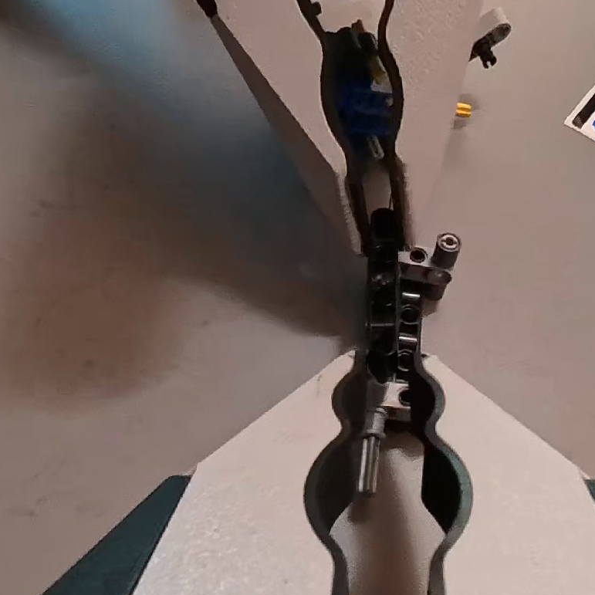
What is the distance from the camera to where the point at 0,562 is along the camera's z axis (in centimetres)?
15.1

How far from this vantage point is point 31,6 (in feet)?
0.897

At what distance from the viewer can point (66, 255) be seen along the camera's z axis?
0.676ft

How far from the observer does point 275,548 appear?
0.257 feet

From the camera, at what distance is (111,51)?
261mm

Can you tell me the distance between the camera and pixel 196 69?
25.8 cm

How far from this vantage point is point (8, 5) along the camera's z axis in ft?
0.897

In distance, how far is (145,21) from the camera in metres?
0.273

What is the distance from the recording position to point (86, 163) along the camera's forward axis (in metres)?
0.228
